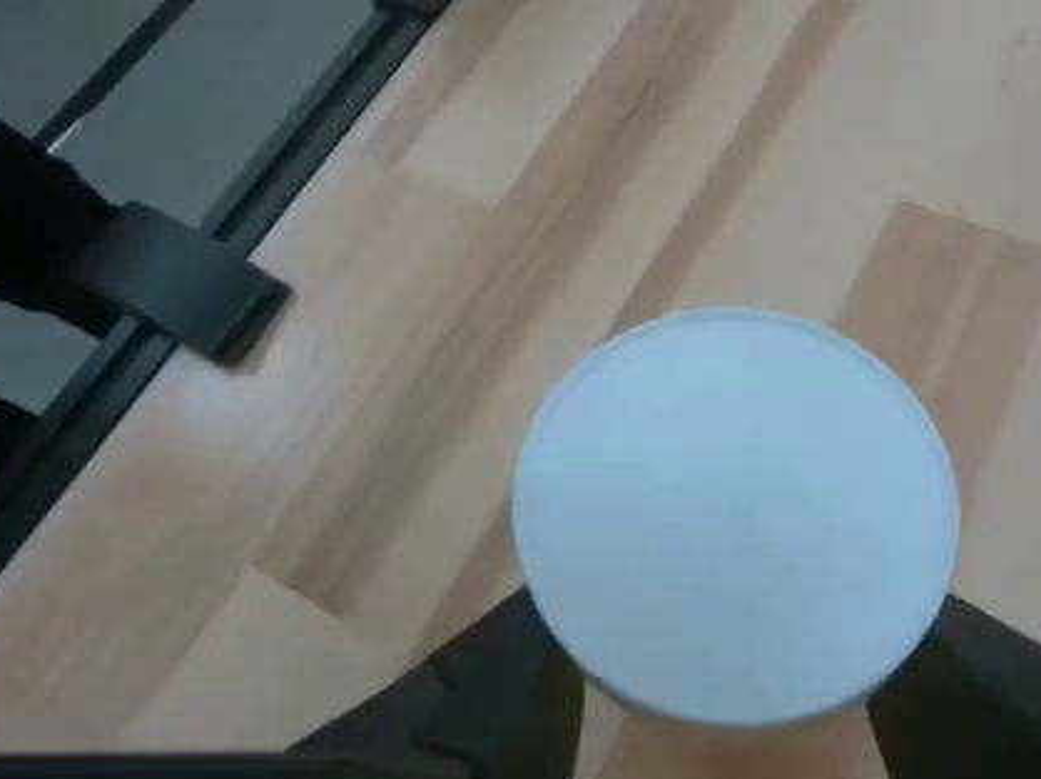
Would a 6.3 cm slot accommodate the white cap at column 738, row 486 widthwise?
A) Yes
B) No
A)
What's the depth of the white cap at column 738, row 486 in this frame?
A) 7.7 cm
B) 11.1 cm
A)
